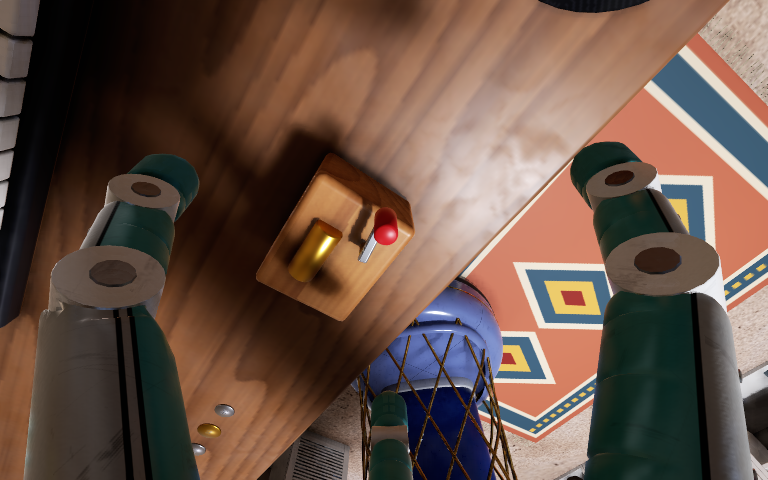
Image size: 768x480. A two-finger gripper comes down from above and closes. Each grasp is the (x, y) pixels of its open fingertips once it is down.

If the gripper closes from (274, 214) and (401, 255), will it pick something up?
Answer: Yes

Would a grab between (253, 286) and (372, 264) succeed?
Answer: No

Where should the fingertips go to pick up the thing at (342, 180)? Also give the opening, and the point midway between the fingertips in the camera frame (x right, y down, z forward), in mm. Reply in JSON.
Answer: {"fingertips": [[275, 207], [389, 272]], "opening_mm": 90, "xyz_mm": [-33, 1, 230]}

